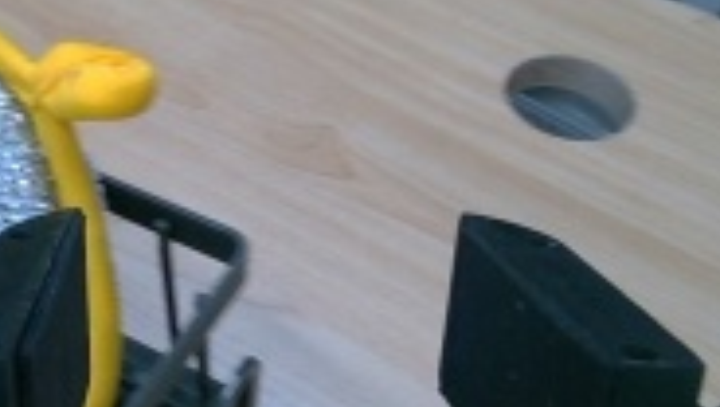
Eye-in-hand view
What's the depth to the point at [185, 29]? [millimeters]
about 371 millimeters
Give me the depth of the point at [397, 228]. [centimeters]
about 30.8 centimeters
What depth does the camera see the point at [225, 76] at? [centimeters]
about 35.4 centimeters
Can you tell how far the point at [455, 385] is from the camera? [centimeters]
about 10.6 centimeters
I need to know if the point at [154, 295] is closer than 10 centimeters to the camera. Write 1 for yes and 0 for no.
0
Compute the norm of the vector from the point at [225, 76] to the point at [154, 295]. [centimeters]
about 11.3 centimeters
